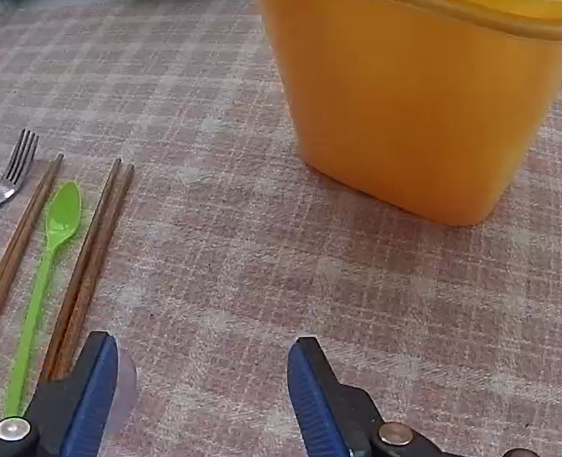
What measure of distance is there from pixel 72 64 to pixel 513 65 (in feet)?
1.112

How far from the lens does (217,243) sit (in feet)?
0.788

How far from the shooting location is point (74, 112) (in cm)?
30.7

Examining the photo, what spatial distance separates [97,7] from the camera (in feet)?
1.253

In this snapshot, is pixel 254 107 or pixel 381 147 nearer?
pixel 381 147

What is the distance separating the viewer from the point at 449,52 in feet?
0.429

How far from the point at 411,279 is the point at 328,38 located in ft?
0.399

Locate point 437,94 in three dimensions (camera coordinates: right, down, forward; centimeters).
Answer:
(5.7, -4.6, 15.1)

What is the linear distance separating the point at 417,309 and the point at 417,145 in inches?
3.06

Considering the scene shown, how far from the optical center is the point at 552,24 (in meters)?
0.103

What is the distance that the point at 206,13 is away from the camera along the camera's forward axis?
0.346 metres

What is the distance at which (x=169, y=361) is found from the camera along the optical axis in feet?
0.692

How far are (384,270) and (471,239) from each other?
0.166ft

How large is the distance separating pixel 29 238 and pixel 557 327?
1.002ft

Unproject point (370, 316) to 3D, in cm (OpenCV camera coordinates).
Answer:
(4.3, 4.1, 21.3)

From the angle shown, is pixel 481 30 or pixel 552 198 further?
pixel 552 198

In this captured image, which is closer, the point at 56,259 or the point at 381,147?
the point at 381,147

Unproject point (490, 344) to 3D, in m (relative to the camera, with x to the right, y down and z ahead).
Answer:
(0.101, 0.054, 0.198)

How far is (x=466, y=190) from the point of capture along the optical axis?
196mm

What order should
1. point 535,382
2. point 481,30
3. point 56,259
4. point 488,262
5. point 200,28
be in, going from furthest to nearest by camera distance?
point 200,28
point 56,259
point 488,262
point 535,382
point 481,30

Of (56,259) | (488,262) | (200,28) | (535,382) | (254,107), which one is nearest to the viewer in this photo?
(535,382)

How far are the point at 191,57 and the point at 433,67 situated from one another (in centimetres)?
22.5

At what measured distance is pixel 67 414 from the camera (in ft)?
0.251
